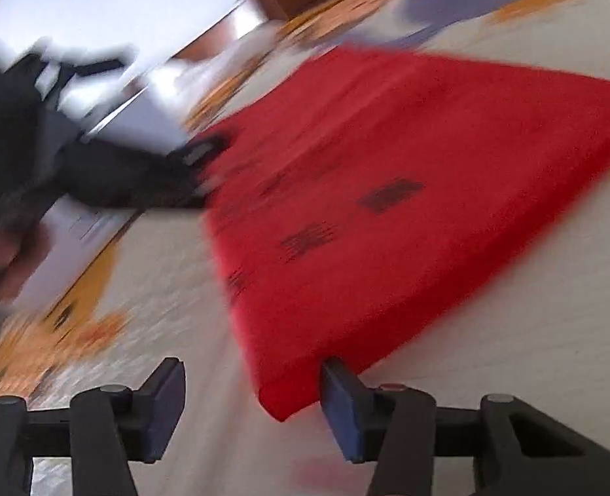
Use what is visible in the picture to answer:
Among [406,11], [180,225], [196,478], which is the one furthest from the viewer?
[406,11]

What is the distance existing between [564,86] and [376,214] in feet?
0.323

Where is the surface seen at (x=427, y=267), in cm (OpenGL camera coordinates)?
(3.7, -0.6, -14.1)

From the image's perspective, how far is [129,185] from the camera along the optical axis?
19.7 cm

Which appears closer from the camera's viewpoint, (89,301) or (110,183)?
(110,183)

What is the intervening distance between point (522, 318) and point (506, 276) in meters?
0.014

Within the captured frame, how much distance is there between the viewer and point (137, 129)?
497 millimetres

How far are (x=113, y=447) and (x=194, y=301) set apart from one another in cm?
18.8

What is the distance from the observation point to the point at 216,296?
24.3 centimetres

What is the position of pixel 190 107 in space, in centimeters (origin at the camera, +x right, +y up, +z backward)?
(-17.8, 22.4, -73.5)

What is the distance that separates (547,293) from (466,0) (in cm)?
33.7

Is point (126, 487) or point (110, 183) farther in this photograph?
point (110, 183)

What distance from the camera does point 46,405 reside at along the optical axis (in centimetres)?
26.5

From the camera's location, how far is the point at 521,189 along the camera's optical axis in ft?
0.468

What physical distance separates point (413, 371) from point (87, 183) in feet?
0.486

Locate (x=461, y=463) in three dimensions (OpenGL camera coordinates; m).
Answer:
(0.037, -0.048, -0.099)

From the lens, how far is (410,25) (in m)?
0.404

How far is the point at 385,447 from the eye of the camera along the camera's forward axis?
0.073 meters

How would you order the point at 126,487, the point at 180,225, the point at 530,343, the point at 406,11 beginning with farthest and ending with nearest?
the point at 406,11
the point at 180,225
the point at 530,343
the point at 126,487

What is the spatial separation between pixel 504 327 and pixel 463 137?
0.085m

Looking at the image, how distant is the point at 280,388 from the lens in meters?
0.141

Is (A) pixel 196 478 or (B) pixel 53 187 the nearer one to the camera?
(A) pixel 196 478

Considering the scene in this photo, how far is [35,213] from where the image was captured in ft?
0.659
